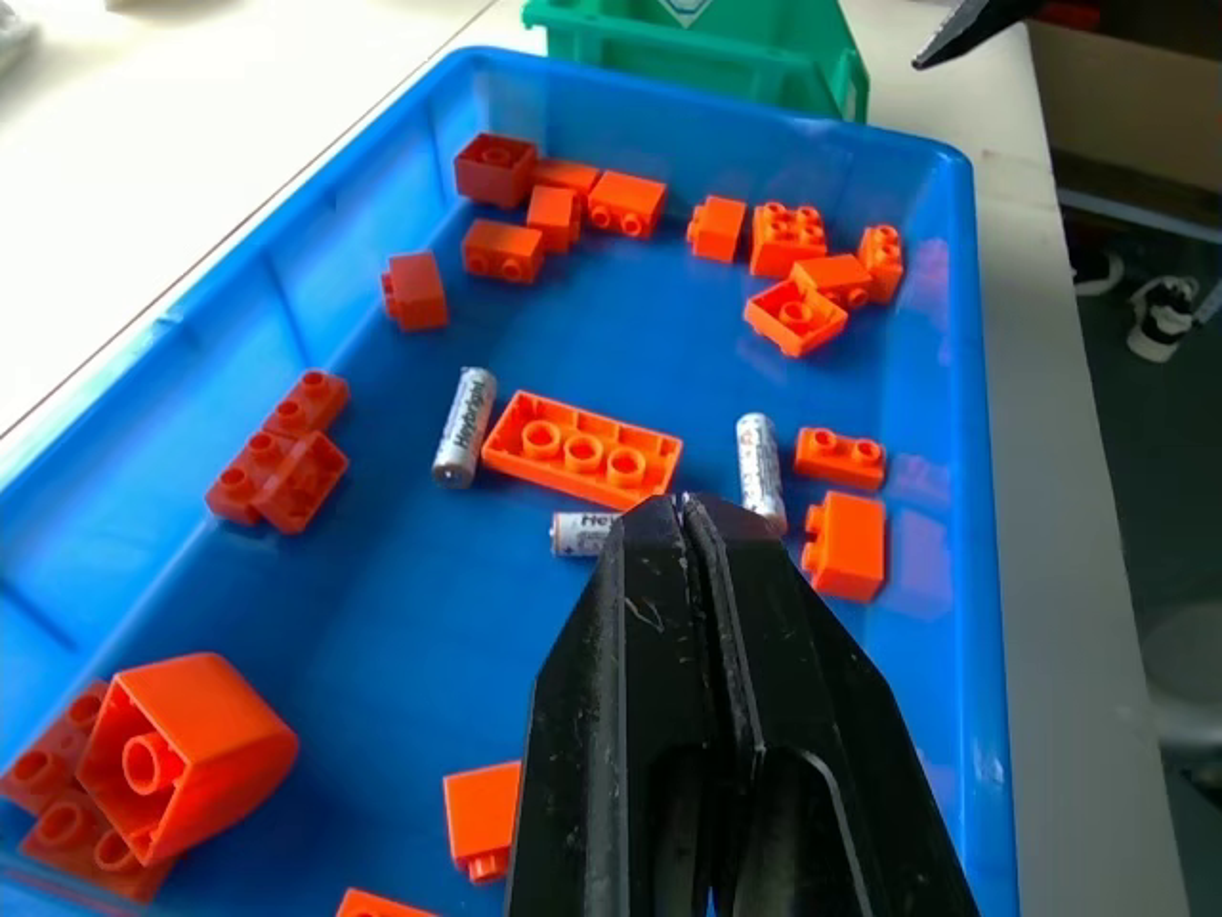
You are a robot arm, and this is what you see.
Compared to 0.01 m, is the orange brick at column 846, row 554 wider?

yes

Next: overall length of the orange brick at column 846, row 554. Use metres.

I'd guess 0.032 m.

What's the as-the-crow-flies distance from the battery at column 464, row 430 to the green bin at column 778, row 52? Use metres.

They're about 0.225 m apart.

